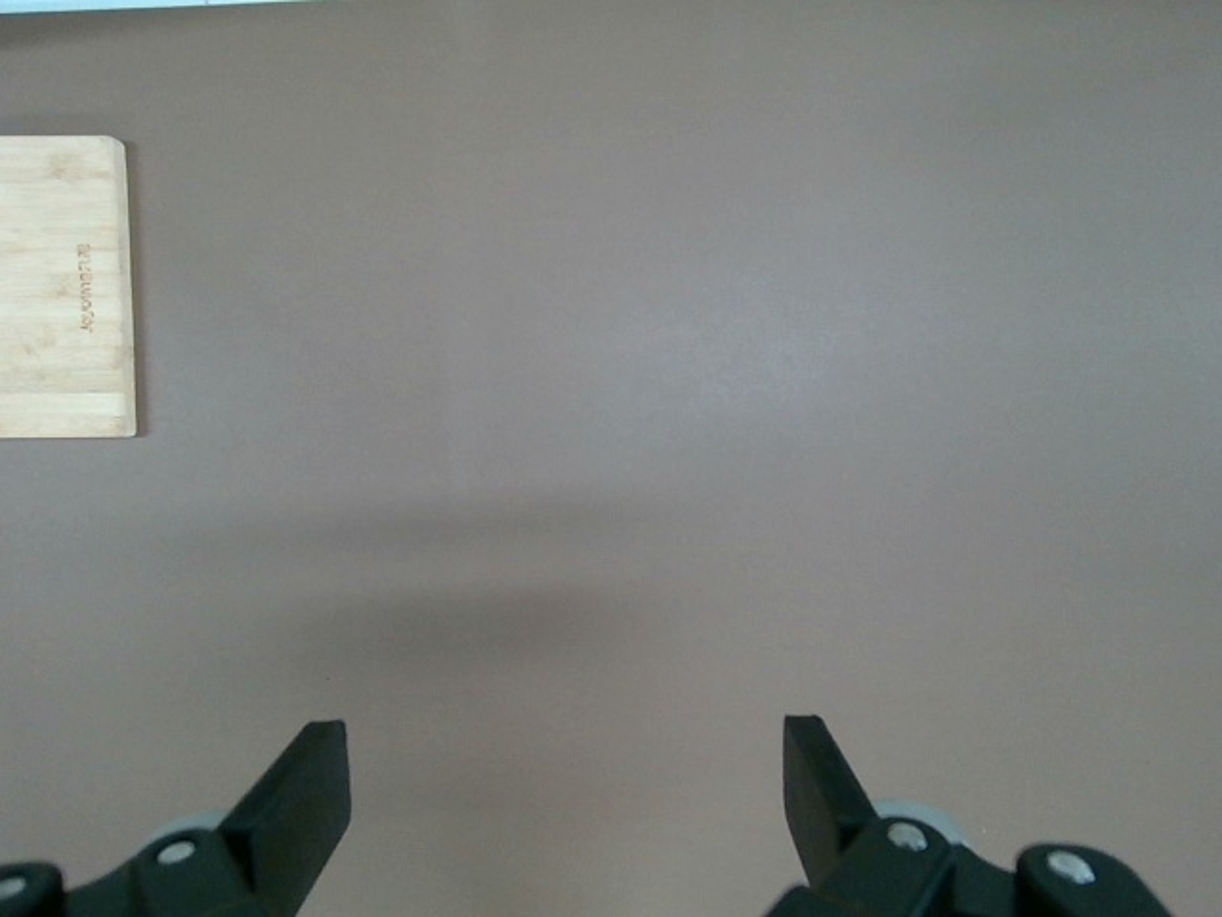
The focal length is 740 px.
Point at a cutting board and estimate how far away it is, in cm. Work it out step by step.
Pixel: (65, 262)
Opposite edges: (67, 138), (67, 436)
Size in the image = 436 - 138 = 298 px
Real size: about 23.7 cm
Depth = focal length * real size / size in the image = 740 * 23.7 / 298 = 58.9 cm
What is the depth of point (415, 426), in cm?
60.3
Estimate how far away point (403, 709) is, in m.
0.62
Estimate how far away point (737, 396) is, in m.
0.60
